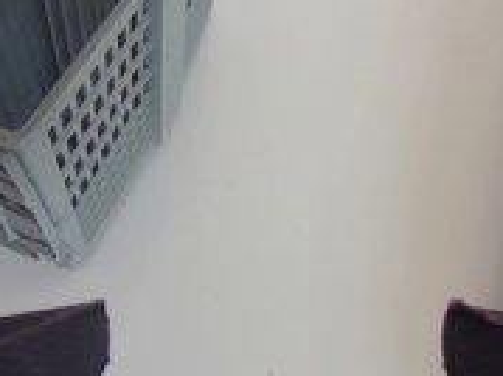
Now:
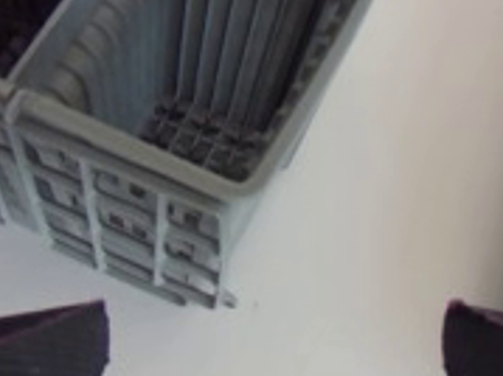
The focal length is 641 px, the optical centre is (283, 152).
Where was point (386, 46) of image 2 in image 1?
[392, 97]
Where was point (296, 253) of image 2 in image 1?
[309, 309]
